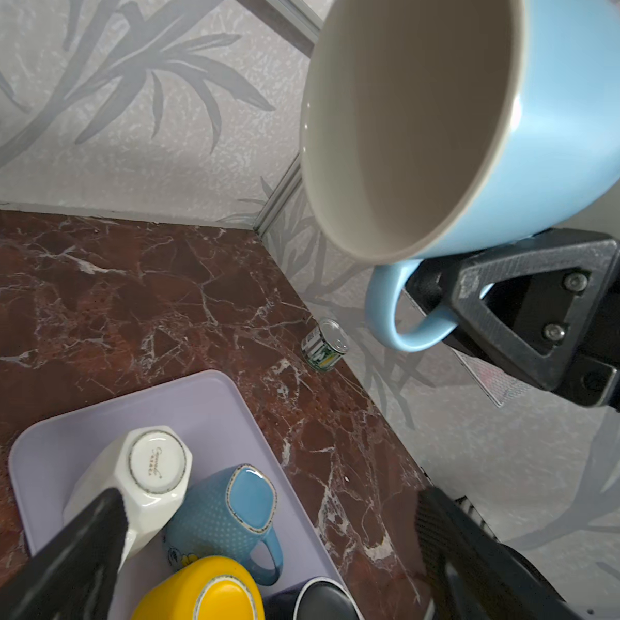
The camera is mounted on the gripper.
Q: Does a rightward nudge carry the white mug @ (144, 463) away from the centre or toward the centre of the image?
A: Toward the centre.
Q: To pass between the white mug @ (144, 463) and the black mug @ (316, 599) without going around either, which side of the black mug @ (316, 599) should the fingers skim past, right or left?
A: Left.
